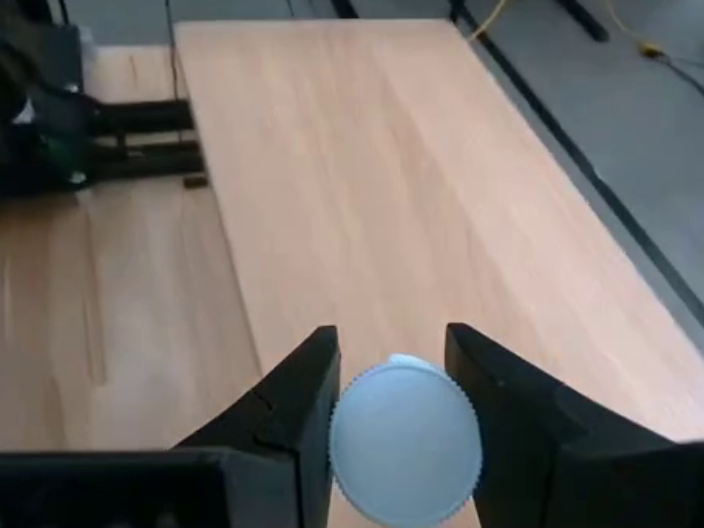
For the shelf at (x=400, y=182) and the pale-capped bottle at (x=403, y=439), whose distance to the camera is larger? Answer: Looks like the shelf.
Say the depth of the spot at pixel (x=411, y=218). [meters] Answer: Close to 0.241 m.
Estimate the distance between the camera and the spot at pixel (x=425, y=499). [meters] Answer: It's 0.079 m away.
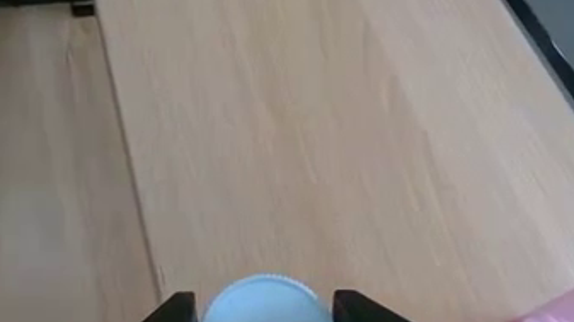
For the spot at pixel (x=26, y=157) and the shelf at (x=346, y=133), whose distance to the camera is larger? Answer: Looks like the spot at pixel (x=26, y=157).
Say the depth of the spot at pixel (x=176, y=239). [meters] Answer: Close to 0.179 m.
Estimate the distance between the camera and the spot at pixel (x=21, y=155). [meters] Answer: It's 0.339 m away.
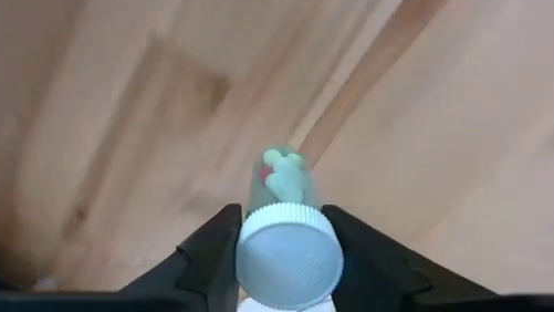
For the white cap at (x=288, y=257) and the spot at pixel (x=525, y=65), whose distance to the camera is larger? Answer: Looks like the spot at pixel (x=525, y=65).
Say the depth of the spot at pixel (x=93, y=125). [meters] Answer: Close to 0.170 m.
Estimate the distance between the camera and the spot at pixel (x=427, y=284). [meters] Answer: It's 0.062 m away.
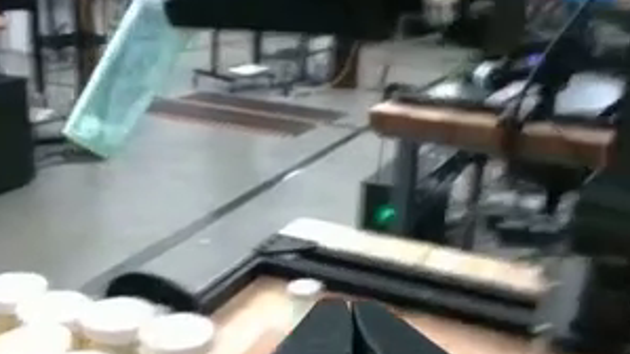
For the spot at pixel (x=432, y=97) and the spot at pixel (x=274, y=197), whose distance to the camera is larger? Answer: Looks like the spot at pixel (x=274, y=197).
Say the depth of the spot at pixel (x=607, y=348). [meters] Answer: Close to 0.623 m.
Estimate the distance between the camera and the spot at pixel (x=315, y=197). [meters] Answer: It's 3.578 m away.
